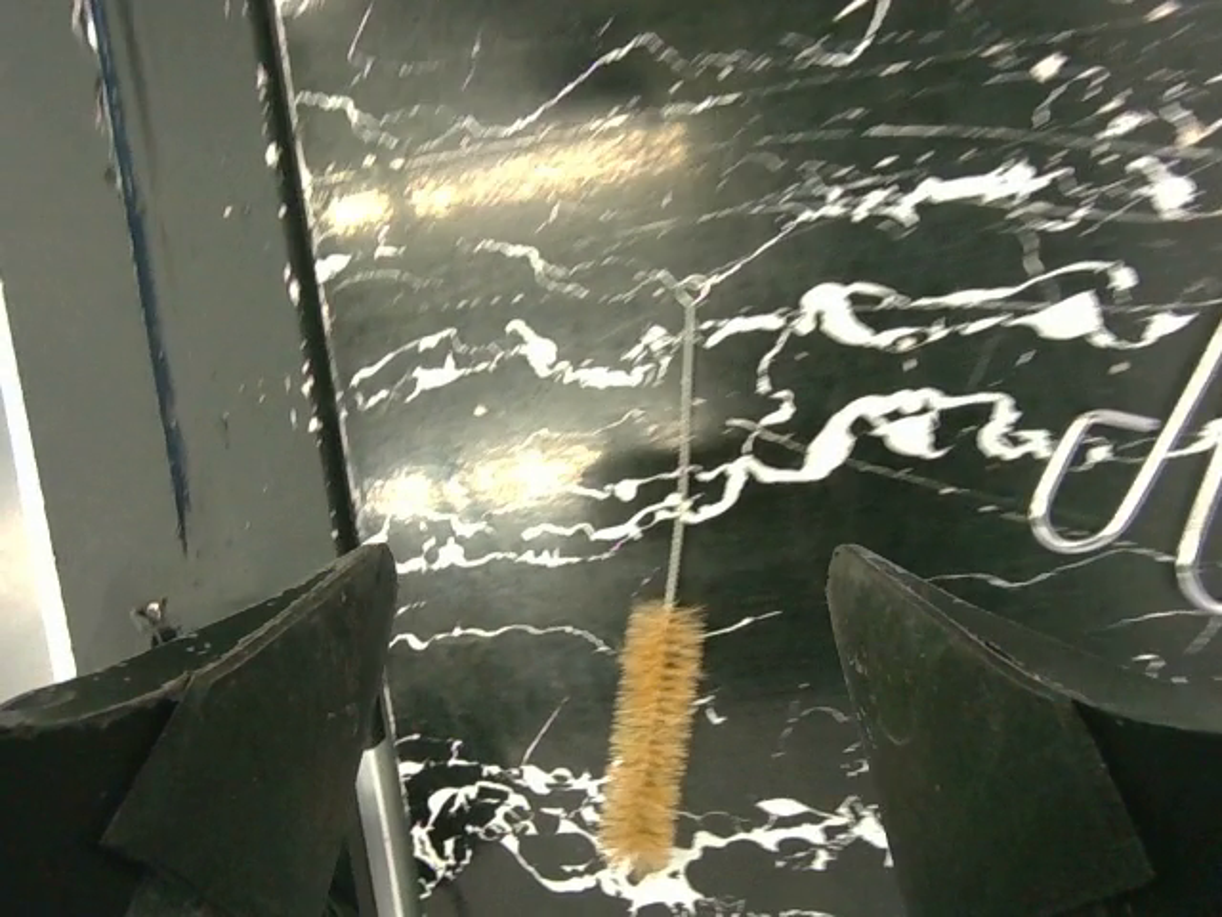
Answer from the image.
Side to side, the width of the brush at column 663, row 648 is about 2.6 centimetres.
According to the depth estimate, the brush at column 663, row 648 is 26.1 centimetres from the camera.
